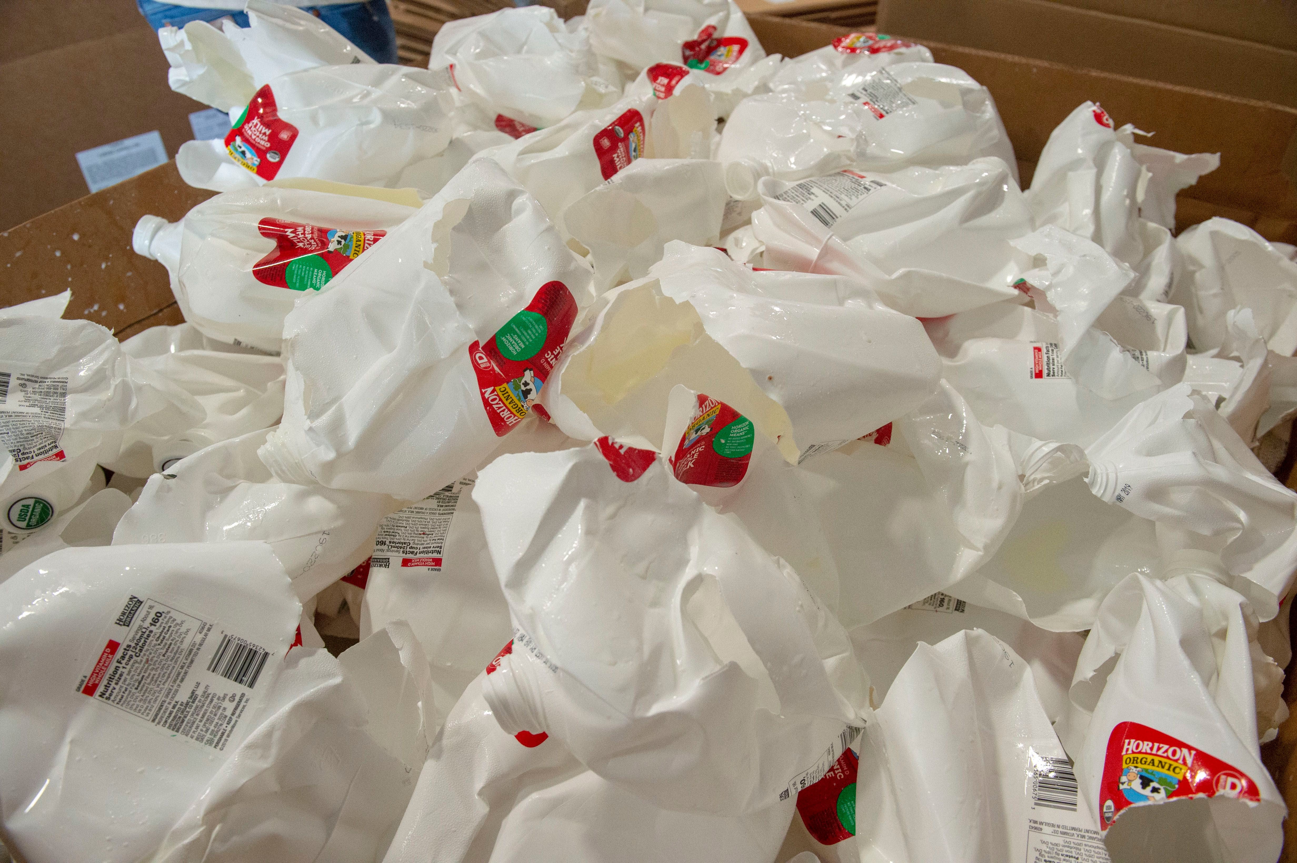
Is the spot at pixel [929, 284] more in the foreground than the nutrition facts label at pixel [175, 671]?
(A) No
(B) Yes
(A)
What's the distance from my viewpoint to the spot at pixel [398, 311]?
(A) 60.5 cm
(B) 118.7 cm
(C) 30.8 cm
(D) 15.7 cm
(A)
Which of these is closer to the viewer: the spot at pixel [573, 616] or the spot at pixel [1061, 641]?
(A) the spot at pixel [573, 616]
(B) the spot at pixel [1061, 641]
(A)
